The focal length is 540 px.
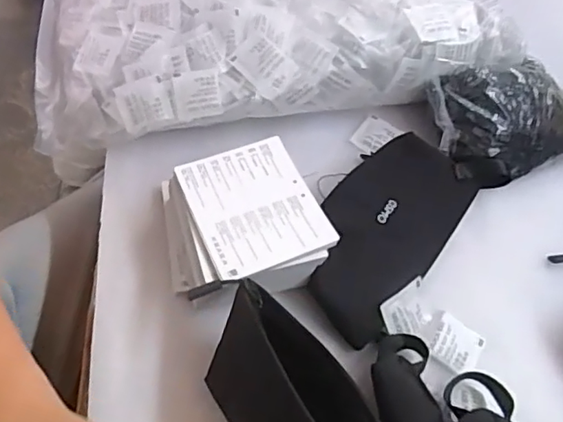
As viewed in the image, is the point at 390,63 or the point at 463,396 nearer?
the point at 463,396

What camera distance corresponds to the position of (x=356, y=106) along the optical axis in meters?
0.526

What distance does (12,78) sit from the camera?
157.2cm

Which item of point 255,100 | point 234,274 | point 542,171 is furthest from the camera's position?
point 542,171

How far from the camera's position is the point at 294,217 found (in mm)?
408

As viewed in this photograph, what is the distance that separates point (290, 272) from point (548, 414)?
0.212 m

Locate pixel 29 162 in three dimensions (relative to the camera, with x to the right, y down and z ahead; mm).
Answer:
(-659, -127, 1352)

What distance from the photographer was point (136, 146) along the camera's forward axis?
481 mm

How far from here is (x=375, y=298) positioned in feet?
1.399

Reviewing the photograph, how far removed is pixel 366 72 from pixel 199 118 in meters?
0.157

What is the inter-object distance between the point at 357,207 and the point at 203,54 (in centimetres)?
18.3

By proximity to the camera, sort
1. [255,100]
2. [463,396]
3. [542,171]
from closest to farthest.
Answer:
[463,396] < [255,100] < [542,171]

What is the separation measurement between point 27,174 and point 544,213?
1.219 metres

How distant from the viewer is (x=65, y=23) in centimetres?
49.3

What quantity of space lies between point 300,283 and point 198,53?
8.30 inches

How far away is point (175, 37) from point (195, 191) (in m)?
0.149

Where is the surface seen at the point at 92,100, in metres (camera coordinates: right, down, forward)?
(-0.165, -0.096, 0.451)

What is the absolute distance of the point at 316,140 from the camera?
52.3cm

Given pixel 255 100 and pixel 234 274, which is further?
pixel 255 100

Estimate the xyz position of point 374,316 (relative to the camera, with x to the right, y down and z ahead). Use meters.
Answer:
(0.067, 0.076, 0.427)

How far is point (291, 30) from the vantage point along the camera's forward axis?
18.69 inches

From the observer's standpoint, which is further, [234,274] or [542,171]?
[542,171]

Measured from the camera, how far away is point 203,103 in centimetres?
46.2
